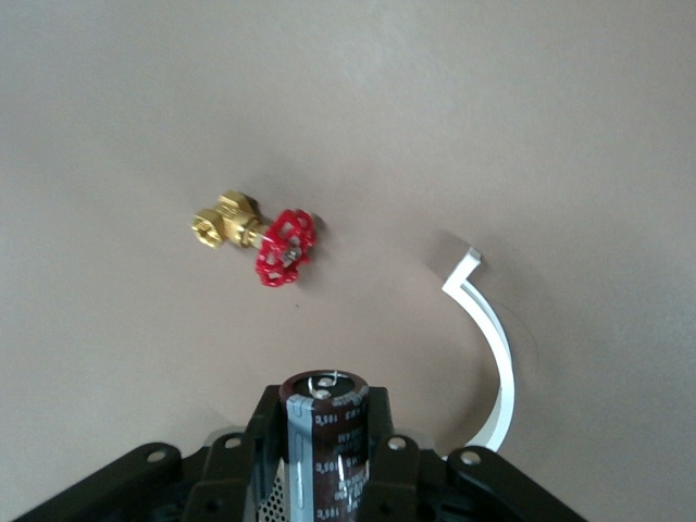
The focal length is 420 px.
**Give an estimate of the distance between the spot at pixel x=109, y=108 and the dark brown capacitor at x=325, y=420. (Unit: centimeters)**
That's roughly 30.1 centimeters.

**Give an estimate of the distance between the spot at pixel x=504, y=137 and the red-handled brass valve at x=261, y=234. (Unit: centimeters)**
That's roughly 15.5 centimeters.

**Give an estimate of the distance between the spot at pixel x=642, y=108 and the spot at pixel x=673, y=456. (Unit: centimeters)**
That's roughly 20.1 centimeters.

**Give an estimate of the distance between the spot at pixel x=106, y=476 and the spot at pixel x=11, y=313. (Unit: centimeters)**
That's roughly 38.4 centimeters.

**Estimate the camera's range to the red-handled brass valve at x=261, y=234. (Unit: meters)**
0.265 meters.

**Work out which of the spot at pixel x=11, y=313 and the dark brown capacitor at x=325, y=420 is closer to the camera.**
The dark brown capacitor at x=325, y=420 is nearer.

